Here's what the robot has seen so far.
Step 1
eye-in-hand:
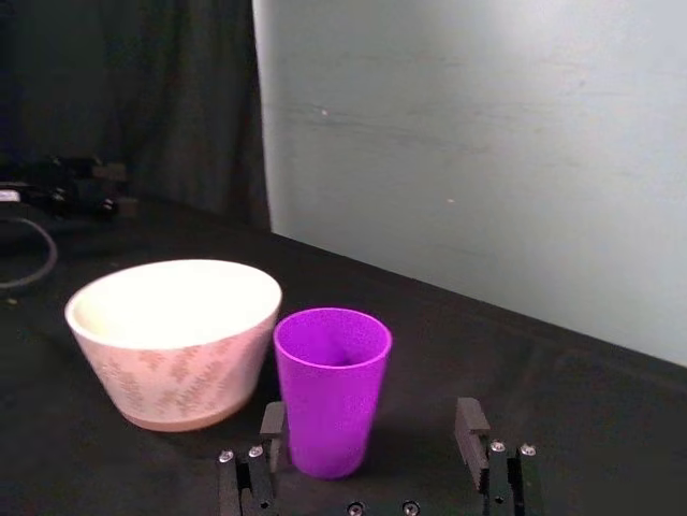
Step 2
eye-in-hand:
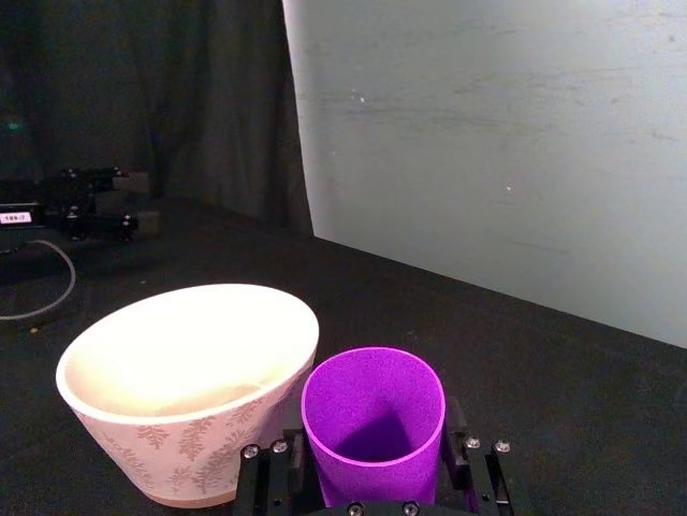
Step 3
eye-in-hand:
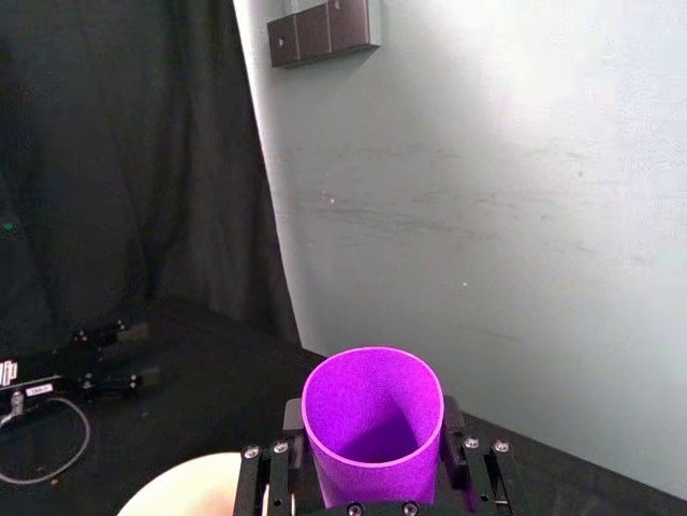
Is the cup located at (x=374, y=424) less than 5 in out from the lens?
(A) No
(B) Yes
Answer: A
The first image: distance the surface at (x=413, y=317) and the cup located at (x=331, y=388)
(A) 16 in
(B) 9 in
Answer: B
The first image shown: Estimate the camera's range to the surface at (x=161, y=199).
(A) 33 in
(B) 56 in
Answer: A
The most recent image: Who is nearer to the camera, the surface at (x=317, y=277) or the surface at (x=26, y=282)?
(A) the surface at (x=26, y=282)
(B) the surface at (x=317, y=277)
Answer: A
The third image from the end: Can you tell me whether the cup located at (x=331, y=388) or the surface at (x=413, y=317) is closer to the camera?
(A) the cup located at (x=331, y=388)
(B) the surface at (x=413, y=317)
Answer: A
